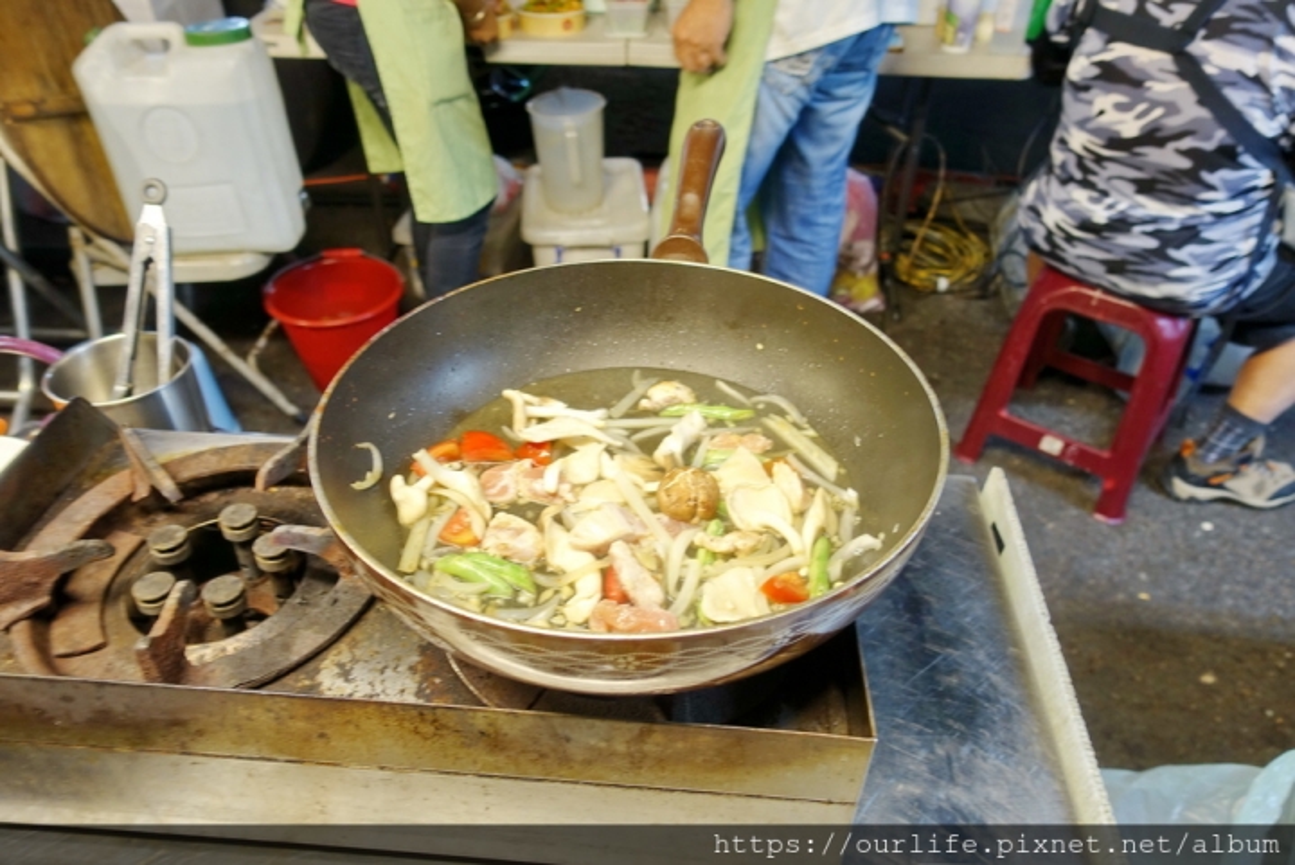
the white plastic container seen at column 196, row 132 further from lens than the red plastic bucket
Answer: No
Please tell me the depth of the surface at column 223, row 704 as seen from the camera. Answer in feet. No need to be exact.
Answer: 3ft
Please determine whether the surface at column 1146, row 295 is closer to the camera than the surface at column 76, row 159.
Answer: Yes
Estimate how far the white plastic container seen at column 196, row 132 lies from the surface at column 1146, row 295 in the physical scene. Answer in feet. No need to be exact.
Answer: 5ft
